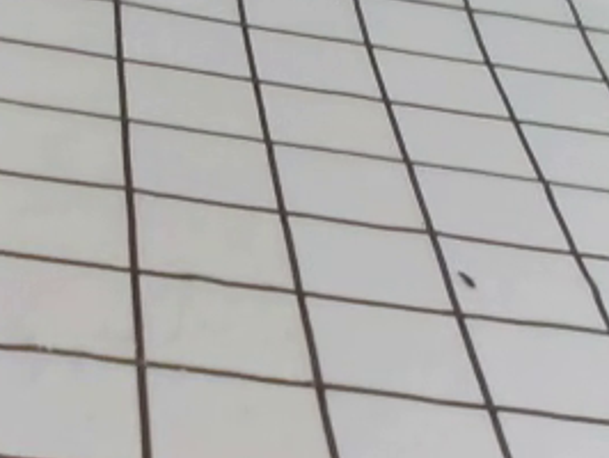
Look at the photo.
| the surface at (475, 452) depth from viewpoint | 0.397 m |
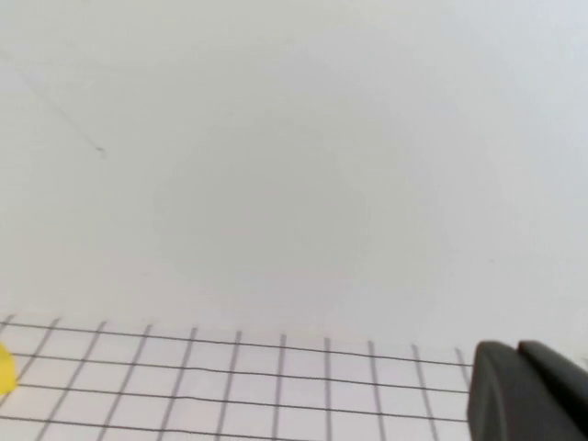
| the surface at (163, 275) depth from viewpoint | 0.578 m |
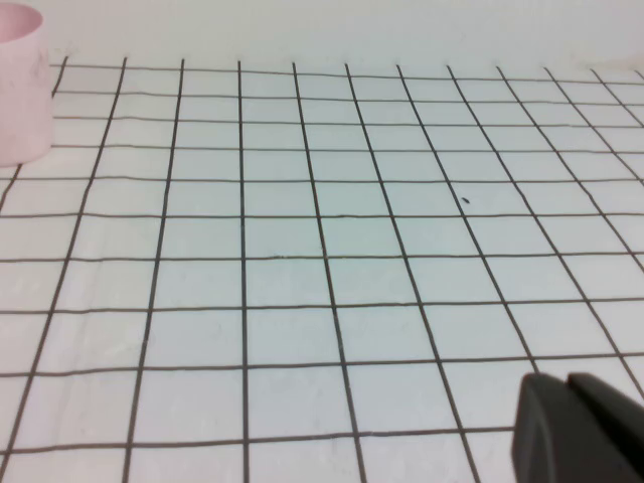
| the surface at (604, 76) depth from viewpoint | 0.614 m |
